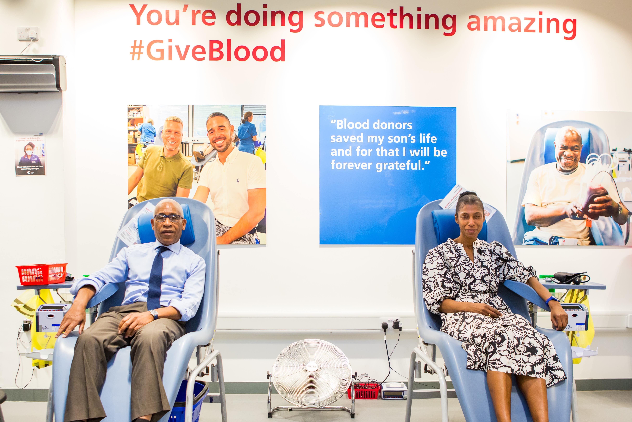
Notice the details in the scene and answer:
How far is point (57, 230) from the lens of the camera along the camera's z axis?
273cm

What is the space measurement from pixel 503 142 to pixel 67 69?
10.0 ft

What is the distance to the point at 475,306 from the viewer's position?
1.99 m

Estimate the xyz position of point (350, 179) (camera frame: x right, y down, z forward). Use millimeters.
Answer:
(239, -222, 2859)

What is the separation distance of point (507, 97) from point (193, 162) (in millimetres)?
2277

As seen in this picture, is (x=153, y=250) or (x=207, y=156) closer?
(x=153, y=250)

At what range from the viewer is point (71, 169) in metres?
2.78

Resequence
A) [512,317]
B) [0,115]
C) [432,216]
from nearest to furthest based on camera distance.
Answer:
[512,317], [432,216], [0,115]

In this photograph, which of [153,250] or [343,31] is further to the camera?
[343,31]

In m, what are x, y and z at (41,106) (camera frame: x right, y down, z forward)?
(-1.84, -0.70, 2.72)

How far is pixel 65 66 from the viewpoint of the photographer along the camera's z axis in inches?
106

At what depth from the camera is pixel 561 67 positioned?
2.93m

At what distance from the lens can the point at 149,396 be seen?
1552 millimetres

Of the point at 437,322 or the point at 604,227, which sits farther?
the point at 604,227

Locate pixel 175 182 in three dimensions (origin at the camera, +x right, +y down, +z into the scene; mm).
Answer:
(-974, -196, 2822)

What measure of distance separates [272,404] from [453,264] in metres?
1.51

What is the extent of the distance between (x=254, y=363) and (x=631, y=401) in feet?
8.49

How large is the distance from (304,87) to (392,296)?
159cm

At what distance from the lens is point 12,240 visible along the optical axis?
273 cm

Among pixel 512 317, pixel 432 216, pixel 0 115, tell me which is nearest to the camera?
pixel 512 317

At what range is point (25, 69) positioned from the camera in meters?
2.59

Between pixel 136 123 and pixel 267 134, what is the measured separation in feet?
2.97

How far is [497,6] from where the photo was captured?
290cm
